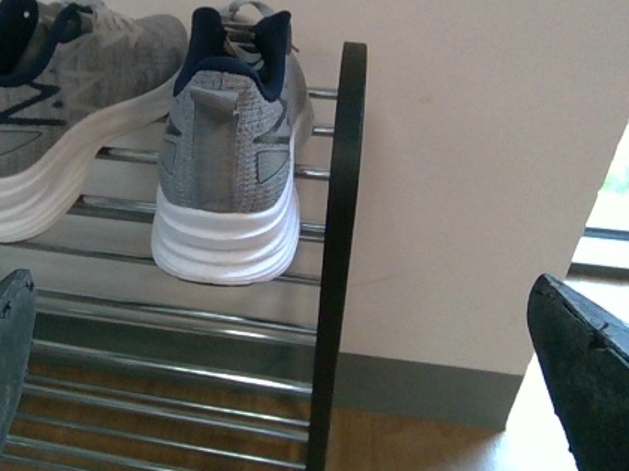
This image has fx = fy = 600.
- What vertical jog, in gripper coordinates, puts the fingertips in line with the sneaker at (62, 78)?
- 0.064 m down
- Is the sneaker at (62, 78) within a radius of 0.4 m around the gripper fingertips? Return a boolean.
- true
